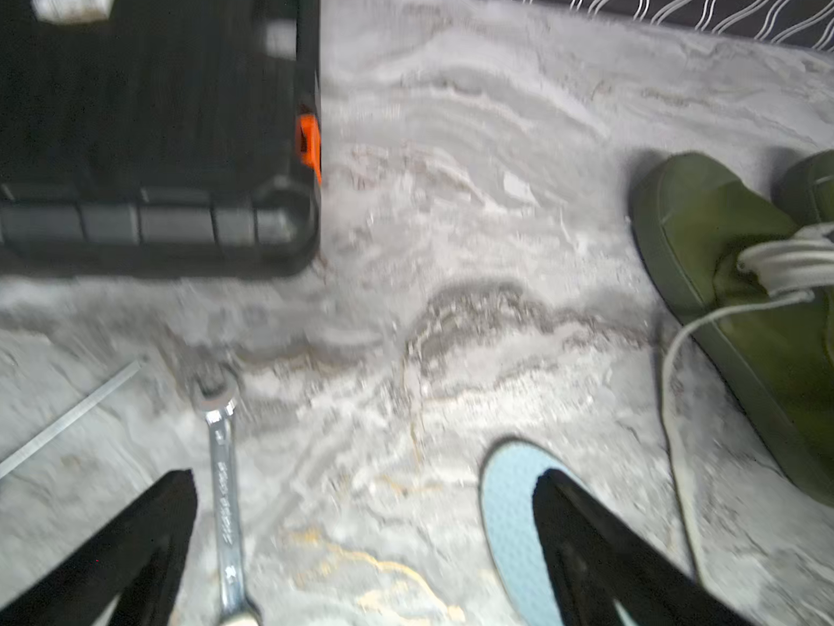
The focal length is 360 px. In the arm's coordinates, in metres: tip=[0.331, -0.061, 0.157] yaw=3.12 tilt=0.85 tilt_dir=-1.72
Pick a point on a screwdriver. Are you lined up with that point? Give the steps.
Screwdriver: pixel (53, 437)
Where the gripper would land if lowered vertically: (335, 462)
Gap right in the picture: about -0.170 m
Gap up in the picture: about 0.014 m
Picture right, in the arm's axes = (cos(yaw), sin(yaw)) = (cos(3.12), sin(3.12)) = (-1.000, 0.022)
Picture up, in the arm's axes = (-sin(yaw), cos(yaw)) = (-0.022, -1.000)
Move = gap right * picture right + gap up * picture up = -0.170 * (-1.000, 0.022) + 0.014 * (-0.022, -1.000) = (0.170, -0.018) m
Goal = tip + move = (0.331, -0.061) + (0.170, -0.018) = (0.501, -0.079) m
Distance to move = sqrt(0.170^2 + (-0.018)^2) = 0.171 m
Lined up (within 0.02 m)? 0.171 >= 0.02, so no
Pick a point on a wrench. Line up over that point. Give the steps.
Wrench: pixel (223, 469)
Where the gripper would land if lowered vertically: (335, 462)
Gap right in the picture: about -0.069 m
Gap up in the picture: about -0.003 m
Picture right, in the arm's axes = (cos(yaw), sin(yaw)) = (cos(3.12), sin(3.12)) = (-1.000, 0.022)
Picture up, in the arm's axes = (-sin(yaw), cos(yaw)) = (-0.022, -1.000)
Move = gap right * picture right + gap up * picture up = -0.069 * (-1.000, 0.022) + (-0.003) * (-0.022, -1.000) = (0.069, 0.001) m
Goal = tip + move = (0.331, -0.061) + (0.069, 0.001) = (0.400, -0.060) m
Distance to move = sqrt(0.069^2 + 0.001^2) = 0.069 m
Lined up before moving (within 0.02 m)? 0.069 >= 0.02, so no
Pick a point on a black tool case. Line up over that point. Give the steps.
Black tool case: pixel (81, 122)
Where the gripper would land if lowered vertically: (335, 462)
Gap right in the picture: about -0.151 m
Gap up in the picture: about 0.168 m
Picture right, in the arm's axes = (cos(yaw), sin(yaw)) = (cos(3.12), sin(3.12)) = (-1.000, 0.022)
Picture up, in the arm's axes = (-sin(yaw), cos(yaw)) = (-0.022, -1.000)
Move = gap right * picture right + gap up * picture up = -0.151 * (-1.000, 0.022) + 0.168 * (-0.022, -1.000) = (0.147, -0.171) m
Goal = tip + move = (0.331, -0.061) + (0.147, -0.171) = (0.478, -0.232) m
Distance to move = sqrt(0.147^2 + (-0.171)^2) = 0.225 m
Lined up before moving (within 0.02 m)? 0.225 >= 0.02, so no
